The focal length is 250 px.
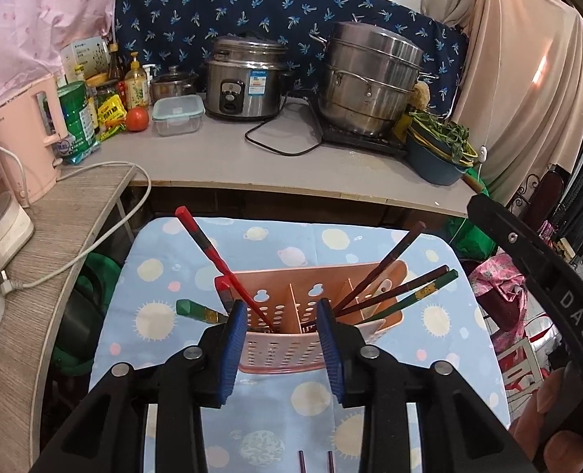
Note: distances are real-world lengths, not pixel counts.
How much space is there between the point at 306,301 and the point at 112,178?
44.0 cm

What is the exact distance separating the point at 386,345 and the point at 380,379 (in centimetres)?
31.5

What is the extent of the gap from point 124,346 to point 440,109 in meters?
1.211

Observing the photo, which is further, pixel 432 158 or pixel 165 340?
pixel 432 158

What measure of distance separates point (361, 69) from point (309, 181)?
13.40 inches

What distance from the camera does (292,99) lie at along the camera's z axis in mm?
936

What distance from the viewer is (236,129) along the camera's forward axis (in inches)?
25.77

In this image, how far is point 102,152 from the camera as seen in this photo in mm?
503

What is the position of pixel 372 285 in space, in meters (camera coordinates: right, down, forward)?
(0.095, 0.056, 0.277)

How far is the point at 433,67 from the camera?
0.715 meters

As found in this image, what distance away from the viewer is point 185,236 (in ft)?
1.379

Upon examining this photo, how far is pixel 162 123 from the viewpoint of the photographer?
0.550 m

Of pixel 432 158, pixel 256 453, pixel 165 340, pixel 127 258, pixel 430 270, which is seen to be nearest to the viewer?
pixel 256 453

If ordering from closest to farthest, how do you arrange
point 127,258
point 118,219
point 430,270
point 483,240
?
1. point 127,258
2. point 430,270
3. point 118,219
4. point 483,240

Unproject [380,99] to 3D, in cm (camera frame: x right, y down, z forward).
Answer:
(23.9, -36.2, 56.1)

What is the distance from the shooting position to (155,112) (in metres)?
0.548

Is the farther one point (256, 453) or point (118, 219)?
point (118, 219)

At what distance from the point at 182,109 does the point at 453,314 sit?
31.58 inches

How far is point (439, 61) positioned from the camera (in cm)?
68.3

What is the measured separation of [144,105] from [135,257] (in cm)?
62.1

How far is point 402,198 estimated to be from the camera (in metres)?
0.560

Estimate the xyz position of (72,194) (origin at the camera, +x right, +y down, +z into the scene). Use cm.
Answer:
(-43.5, -8.7, 34.9)

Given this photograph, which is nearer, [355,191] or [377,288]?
[377,288]
